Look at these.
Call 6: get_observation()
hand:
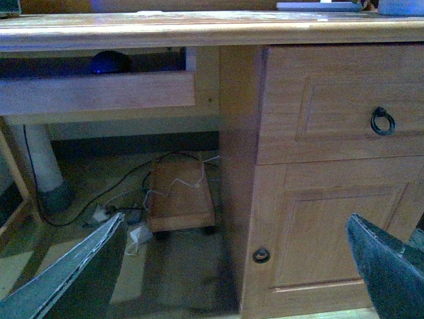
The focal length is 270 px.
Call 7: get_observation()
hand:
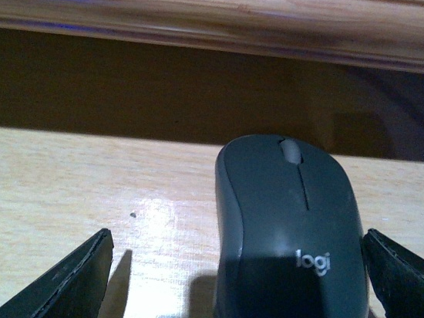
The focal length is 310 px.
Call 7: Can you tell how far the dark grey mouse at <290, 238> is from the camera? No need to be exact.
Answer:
0.10 m
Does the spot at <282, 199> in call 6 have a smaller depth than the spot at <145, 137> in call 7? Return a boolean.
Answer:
false
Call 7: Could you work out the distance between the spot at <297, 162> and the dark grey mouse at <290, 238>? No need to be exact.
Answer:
0.03 m
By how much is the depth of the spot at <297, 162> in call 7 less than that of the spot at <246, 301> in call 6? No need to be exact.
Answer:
0.57 m
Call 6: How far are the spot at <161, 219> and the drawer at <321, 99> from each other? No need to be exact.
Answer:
0.81 m
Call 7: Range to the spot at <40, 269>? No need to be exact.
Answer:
0.12 m
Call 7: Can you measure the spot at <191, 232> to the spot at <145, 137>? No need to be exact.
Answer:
0.05 m
